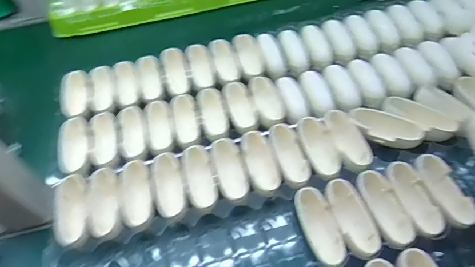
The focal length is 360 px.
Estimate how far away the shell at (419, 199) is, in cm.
33.0
